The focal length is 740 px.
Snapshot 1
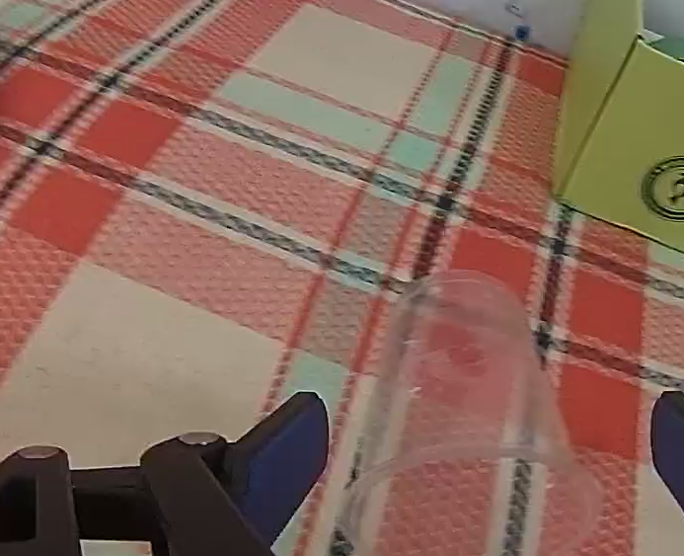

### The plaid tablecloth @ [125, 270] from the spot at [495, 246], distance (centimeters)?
They're about 14.3 centimeters apart.

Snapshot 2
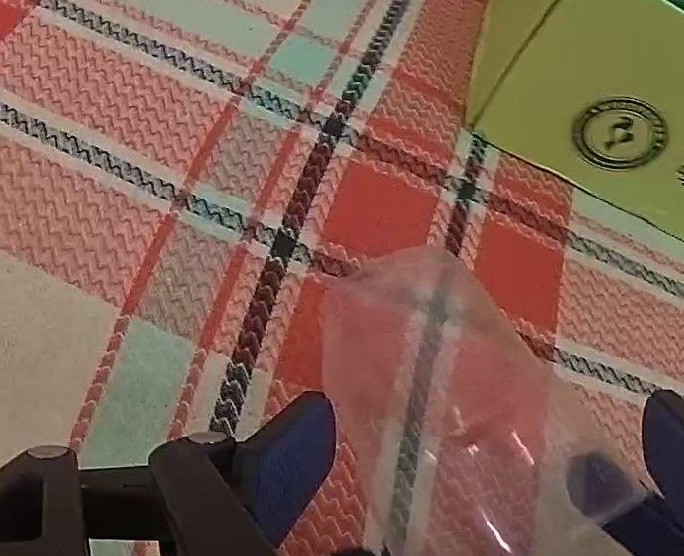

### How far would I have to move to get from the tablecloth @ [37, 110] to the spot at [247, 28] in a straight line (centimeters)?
Estimated: 8.6 centimeters.

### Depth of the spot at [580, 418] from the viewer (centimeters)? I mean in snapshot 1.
Depth: 24.4 centimeters.

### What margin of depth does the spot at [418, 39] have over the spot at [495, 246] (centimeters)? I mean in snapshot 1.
9.2 centimeters.

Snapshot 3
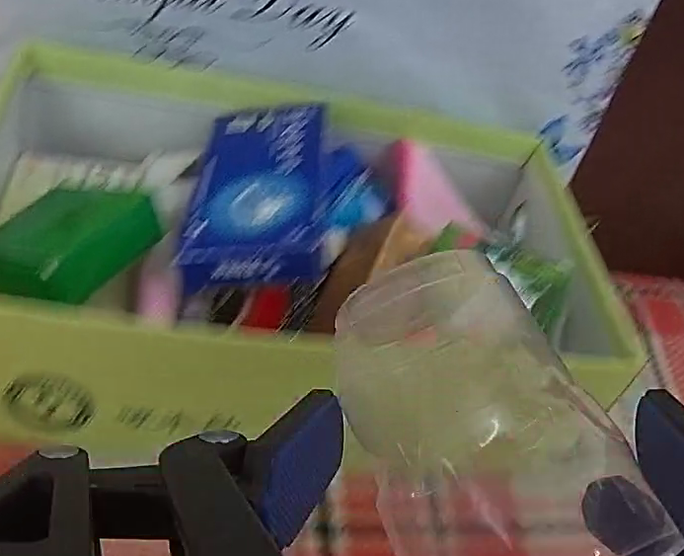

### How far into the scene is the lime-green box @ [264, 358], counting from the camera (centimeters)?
24.7 centimeters from the camera.

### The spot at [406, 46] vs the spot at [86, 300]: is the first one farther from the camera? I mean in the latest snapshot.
Yes.

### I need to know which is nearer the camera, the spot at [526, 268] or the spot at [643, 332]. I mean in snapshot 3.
the spot at [526, 268]

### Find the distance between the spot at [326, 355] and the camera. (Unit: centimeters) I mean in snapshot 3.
That's 24.5 centimeters.

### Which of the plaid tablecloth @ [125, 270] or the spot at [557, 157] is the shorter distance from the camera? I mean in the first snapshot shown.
Closer: the plaid tablecloth @ [125, 270]

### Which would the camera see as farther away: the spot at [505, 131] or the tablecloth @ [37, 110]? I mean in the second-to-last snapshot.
It's the spot at [505, 131].

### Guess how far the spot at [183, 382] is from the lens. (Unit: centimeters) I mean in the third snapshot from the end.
I'd say 22.5 centimeters.

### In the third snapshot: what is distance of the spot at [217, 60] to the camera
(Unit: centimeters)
Looks like 34.5 centimeters.

